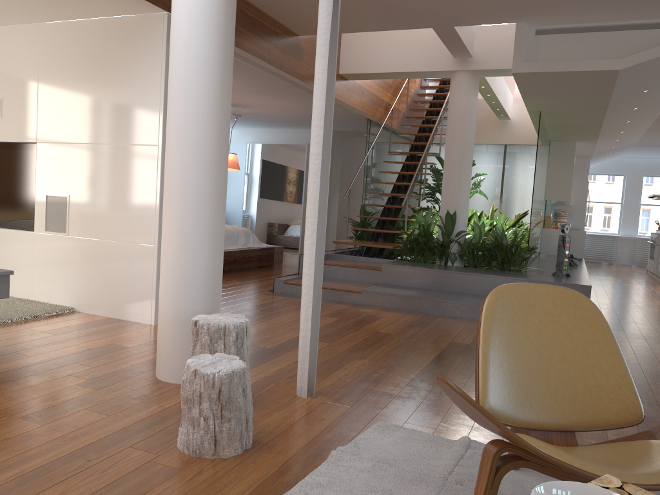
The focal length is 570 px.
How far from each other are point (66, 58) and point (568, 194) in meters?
7.84

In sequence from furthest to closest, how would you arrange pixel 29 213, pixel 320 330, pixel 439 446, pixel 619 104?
pixel 619 104, pixel 29 213, pixel 320 330, pixel 439 446

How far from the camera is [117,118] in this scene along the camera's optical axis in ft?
14.1

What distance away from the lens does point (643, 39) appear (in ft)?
15.9

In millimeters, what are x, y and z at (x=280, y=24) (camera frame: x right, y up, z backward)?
(-481, 2171, -5573)

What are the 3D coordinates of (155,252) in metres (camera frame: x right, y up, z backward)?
(-1.29, -0.04, -4.22)

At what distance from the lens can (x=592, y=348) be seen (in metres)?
1.98

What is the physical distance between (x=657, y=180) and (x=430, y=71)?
9.56 metres

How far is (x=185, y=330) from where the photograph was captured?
2947 millimetres

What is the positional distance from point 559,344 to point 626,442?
388 millimetres

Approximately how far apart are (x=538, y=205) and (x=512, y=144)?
261 cm

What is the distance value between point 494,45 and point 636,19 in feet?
5.47

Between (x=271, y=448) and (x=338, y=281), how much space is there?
13.4ft

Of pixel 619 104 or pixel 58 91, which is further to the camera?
pixel 619 104

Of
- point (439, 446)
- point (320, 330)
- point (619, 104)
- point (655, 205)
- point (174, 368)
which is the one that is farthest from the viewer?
point (655, 205)

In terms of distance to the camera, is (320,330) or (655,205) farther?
(655,205)

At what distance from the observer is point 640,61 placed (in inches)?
187

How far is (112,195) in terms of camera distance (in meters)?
4.35

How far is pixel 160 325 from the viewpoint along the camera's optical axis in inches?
118

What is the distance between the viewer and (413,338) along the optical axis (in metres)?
4.36

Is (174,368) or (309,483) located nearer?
(309,483)

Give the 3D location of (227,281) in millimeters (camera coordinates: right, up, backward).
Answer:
(-1192, -402, -6671)

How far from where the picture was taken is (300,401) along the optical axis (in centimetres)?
283
